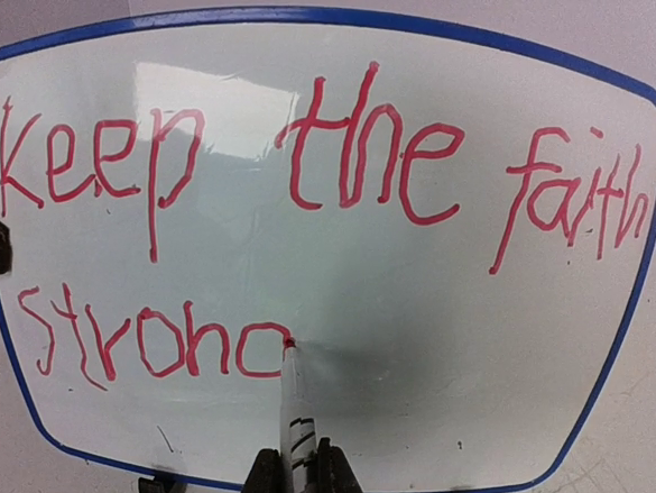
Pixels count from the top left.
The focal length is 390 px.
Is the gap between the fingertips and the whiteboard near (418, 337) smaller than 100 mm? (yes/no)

Yes.

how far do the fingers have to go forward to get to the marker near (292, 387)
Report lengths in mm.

29 mm.

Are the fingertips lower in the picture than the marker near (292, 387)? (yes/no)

Yes.

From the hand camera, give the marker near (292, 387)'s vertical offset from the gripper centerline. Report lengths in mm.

Up: 3 mm.

